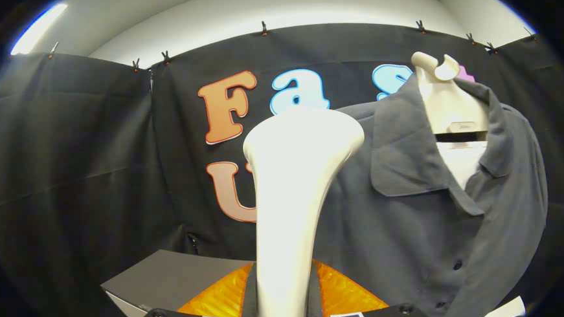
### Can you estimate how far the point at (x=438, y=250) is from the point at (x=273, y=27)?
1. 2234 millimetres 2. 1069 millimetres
2

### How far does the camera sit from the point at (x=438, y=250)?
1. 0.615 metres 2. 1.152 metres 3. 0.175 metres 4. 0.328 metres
3

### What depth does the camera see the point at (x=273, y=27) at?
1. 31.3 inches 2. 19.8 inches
1

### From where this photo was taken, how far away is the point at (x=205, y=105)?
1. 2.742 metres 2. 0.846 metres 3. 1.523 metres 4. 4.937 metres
2

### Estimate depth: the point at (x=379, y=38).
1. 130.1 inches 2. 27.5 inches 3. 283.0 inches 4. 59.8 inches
2

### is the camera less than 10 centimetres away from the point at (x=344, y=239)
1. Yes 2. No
2

